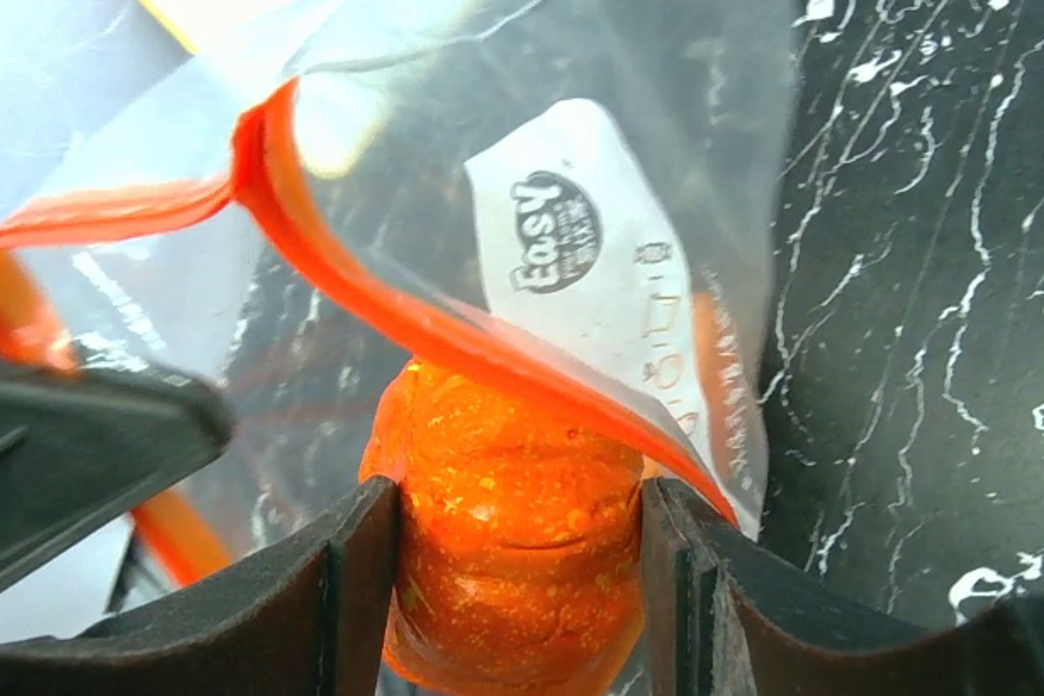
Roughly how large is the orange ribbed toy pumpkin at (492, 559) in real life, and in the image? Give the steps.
True size ≈ 5.7 cm
Edge pixels: (451, 692), (539, 412)
Size in pixels = √((539 − 451)² + (692 − 412)²) = 294 px
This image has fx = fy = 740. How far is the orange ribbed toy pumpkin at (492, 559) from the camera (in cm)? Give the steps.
Depth = focal length × true size ÷ size in pixels = 740 × 5.7 ÷ 294 = 14.3 cm
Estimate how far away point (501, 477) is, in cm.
13.4
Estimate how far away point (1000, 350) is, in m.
0.290
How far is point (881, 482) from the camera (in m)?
0.307
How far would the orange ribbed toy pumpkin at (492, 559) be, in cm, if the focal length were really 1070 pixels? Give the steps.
Depth = focal length × true size ÷ size in pixels = 1070 × 5.7 ÷ 294 = 20.7 cm
